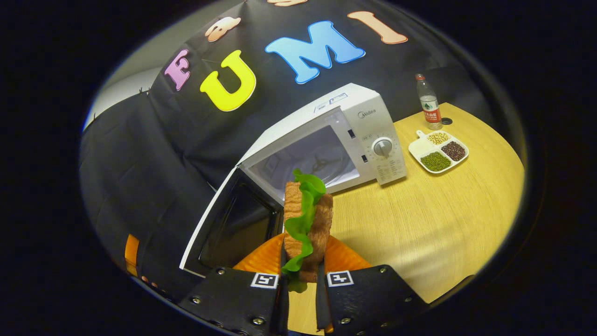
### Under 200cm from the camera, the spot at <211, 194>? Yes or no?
Yes.

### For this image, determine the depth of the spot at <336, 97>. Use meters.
About 0.328m.

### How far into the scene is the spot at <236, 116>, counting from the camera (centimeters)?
About 65.2cm.

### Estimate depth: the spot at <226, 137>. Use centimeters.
About 72.2cm.

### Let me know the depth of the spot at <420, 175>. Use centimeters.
About 28.4cm.

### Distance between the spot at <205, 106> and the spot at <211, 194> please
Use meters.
About 0.652m.

